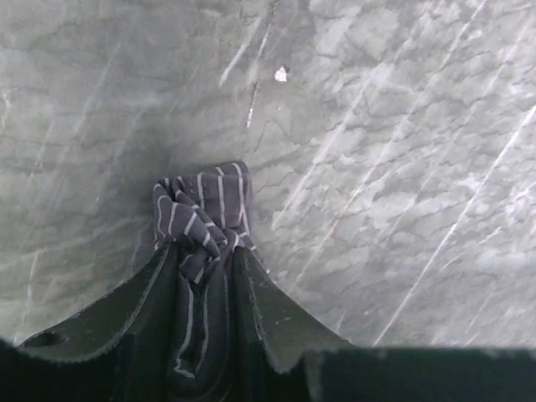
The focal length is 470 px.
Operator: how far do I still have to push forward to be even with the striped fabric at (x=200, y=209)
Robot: around 0.018 meters
